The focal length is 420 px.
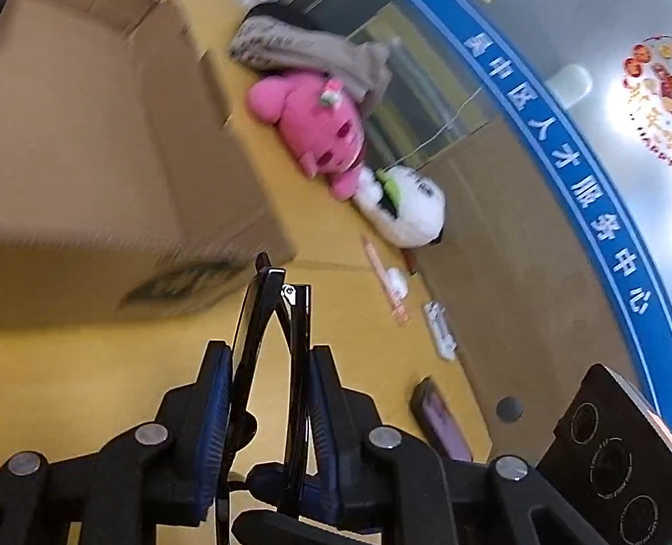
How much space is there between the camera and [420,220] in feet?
2.319

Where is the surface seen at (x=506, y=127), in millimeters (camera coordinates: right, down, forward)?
(360, -287, 778)

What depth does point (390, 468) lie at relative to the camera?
0.232ft

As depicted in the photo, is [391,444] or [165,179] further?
[165,179]

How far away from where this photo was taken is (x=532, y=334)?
76.9 centimetres

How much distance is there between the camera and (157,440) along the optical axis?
2.81 inches

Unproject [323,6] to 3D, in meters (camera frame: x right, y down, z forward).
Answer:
(-0.011, -0.721, 0.982)

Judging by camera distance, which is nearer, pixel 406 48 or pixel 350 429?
pixel 350 429

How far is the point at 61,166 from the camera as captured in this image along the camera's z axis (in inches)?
8.90

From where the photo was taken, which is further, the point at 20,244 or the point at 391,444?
the point at 20,244

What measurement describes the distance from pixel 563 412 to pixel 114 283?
2.806 feet

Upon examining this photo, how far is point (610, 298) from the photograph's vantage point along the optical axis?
0.683 m

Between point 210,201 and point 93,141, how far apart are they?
10.2cm

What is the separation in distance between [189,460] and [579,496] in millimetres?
167

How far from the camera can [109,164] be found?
26.7 centimetres

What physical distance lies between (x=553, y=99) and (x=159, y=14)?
2.427 feet

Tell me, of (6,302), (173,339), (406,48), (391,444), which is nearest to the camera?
(391,444)

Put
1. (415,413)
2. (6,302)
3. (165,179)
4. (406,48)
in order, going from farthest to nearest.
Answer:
1. (406,48)
2. (415,413)
3. (165,179)
4. (6,302)

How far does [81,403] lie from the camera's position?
0.181 meters

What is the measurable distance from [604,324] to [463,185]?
0.407 metres

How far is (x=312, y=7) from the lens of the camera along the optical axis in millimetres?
985

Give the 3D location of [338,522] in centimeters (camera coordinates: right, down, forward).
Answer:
(0.2, 4.5, 6.6)

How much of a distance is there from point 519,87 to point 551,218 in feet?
0.913
